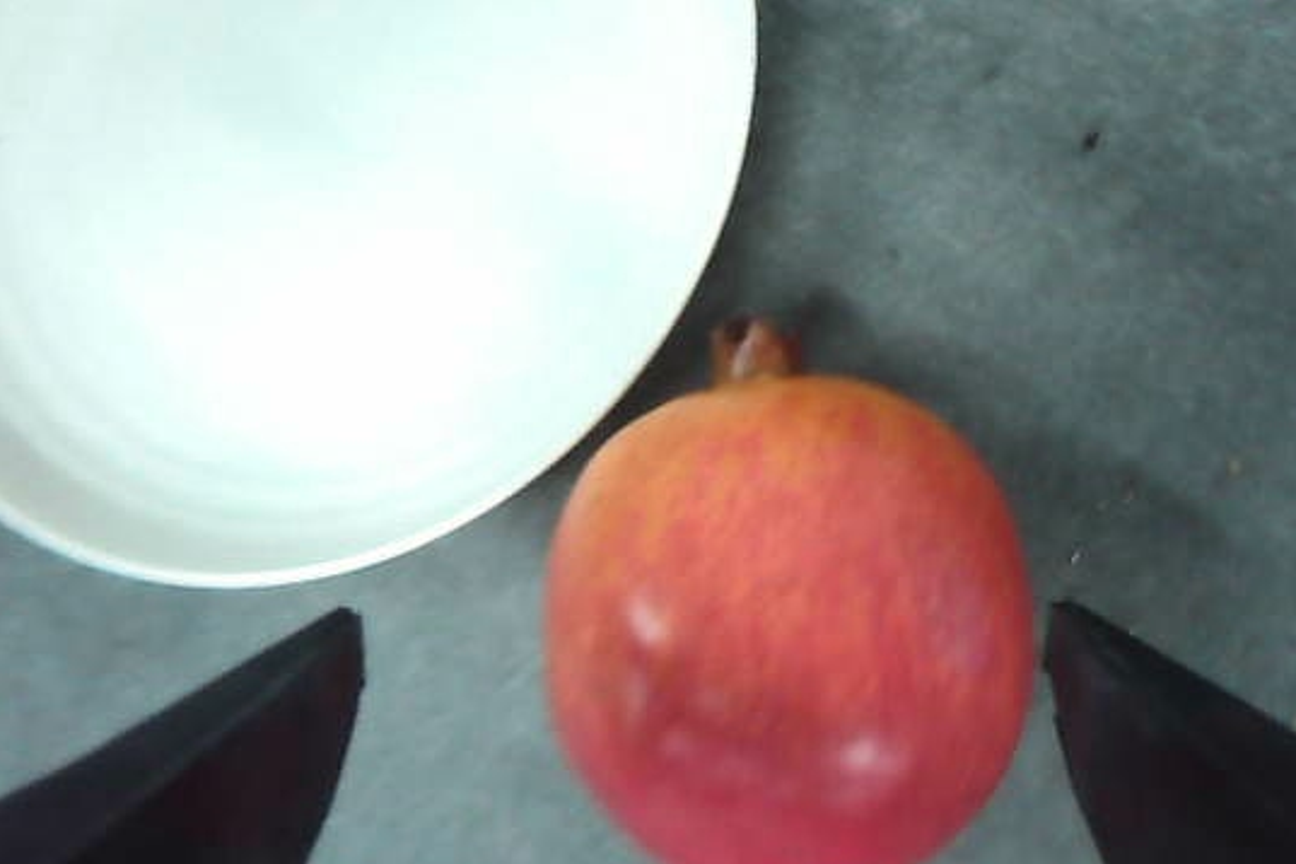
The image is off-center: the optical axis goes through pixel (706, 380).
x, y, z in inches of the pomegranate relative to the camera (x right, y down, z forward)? (0.4, 1.2, 5.6)
